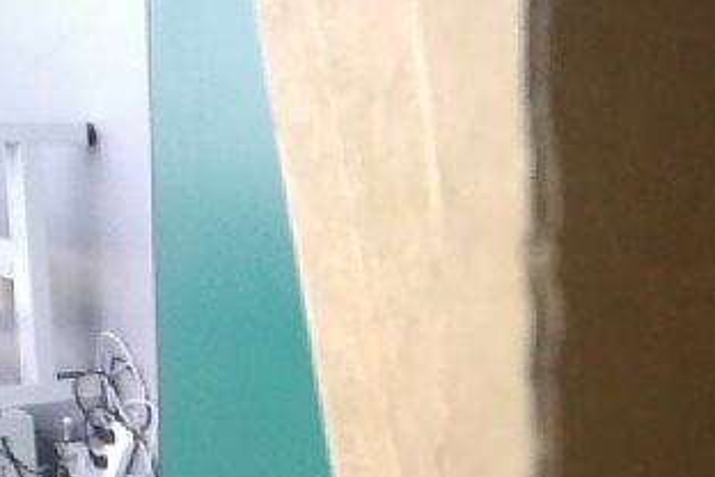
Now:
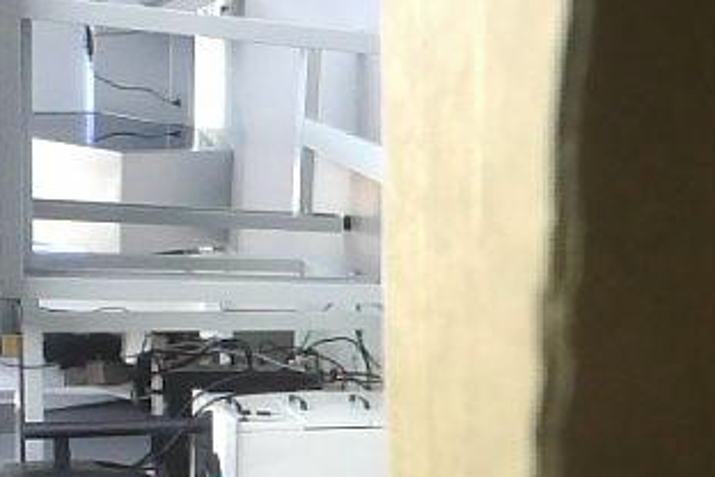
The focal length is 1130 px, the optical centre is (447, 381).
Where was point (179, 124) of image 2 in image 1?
out of view
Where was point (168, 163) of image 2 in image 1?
out of view
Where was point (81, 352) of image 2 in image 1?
out of view
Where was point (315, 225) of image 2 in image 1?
out of view
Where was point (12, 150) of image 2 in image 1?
out of view
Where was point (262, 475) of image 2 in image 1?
out of view
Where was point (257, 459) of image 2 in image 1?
out of view
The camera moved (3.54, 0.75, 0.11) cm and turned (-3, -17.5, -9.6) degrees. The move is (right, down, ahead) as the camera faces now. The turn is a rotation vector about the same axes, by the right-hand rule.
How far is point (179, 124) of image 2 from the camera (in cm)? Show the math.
Match in image 1: out of view, so can't triangulate
Estimated depth ~ 424.2 cm
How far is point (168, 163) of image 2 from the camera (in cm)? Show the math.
Match in image 1: out of view, so can't triangulate
Estimated depth ~ 412.7 cm
